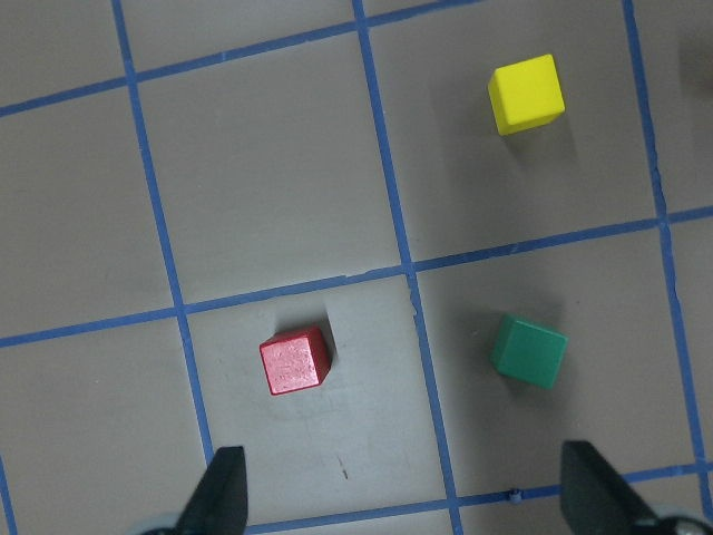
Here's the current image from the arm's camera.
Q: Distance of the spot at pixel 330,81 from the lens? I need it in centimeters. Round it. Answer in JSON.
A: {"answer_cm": 51}
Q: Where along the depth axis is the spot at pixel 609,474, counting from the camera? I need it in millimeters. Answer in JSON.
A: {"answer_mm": 124}
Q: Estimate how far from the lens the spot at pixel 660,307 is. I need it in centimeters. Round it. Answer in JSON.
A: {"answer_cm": 49}
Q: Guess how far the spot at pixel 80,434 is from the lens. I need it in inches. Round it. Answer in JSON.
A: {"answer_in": 22}
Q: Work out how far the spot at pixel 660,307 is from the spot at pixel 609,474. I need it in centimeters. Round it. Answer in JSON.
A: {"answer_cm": 43}
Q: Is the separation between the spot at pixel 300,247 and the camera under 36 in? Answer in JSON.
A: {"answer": true}
